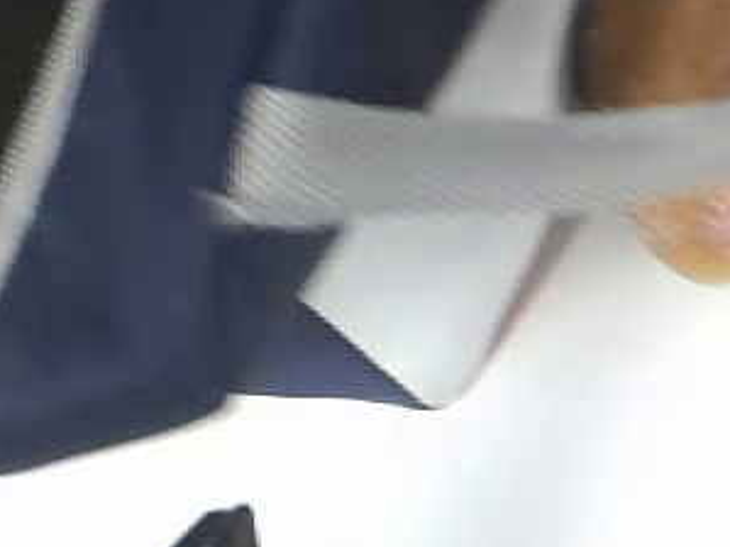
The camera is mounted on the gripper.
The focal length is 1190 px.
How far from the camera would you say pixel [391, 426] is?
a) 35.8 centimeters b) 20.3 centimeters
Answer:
a
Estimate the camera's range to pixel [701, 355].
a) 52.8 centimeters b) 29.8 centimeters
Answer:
b
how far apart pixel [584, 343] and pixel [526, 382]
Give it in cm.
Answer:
2.2 centimeters
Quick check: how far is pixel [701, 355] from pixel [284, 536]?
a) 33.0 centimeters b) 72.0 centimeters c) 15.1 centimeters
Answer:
c
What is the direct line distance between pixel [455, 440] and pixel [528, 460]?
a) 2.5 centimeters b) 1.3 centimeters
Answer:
a
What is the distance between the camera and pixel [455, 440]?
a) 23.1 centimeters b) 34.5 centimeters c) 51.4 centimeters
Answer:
b
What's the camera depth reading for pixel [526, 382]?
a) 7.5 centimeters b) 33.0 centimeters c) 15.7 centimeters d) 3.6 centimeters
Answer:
b
